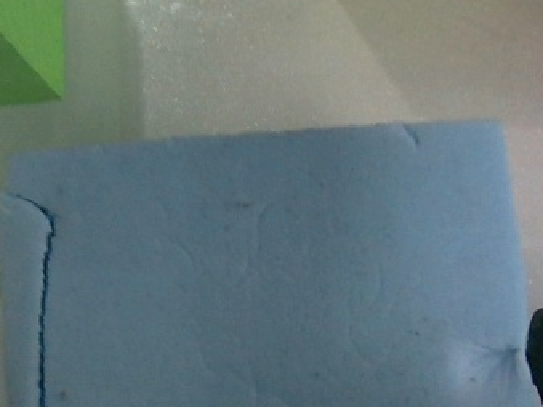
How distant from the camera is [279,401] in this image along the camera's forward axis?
87mm

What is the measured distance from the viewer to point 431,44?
0.16 m

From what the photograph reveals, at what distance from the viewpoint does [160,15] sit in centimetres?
16.2

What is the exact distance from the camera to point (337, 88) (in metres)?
0.16

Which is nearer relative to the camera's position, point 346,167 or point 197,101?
point 346,167

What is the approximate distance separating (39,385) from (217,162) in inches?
1.59

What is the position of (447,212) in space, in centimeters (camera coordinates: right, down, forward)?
(2.4, 0.1, 9.3)

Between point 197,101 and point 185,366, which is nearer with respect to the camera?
point 185,366

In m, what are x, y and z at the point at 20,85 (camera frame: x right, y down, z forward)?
(-0.056, -0.026, 0.136)

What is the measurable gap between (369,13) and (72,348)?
11.4 cm

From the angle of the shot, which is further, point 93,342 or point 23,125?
point 23,125

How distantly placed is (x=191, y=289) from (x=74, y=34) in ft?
0.32

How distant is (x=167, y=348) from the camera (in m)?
0.09

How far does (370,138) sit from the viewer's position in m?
0.09

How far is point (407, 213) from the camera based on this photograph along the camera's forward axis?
0.09 m

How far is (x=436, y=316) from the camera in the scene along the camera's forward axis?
0.296 feet

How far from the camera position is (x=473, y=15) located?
163mm

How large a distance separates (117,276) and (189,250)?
0.036 ft

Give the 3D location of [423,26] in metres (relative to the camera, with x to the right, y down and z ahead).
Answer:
(0.037, -0.044, 0.163)

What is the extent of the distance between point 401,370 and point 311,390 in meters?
0.01

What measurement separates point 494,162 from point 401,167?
13 millimetres
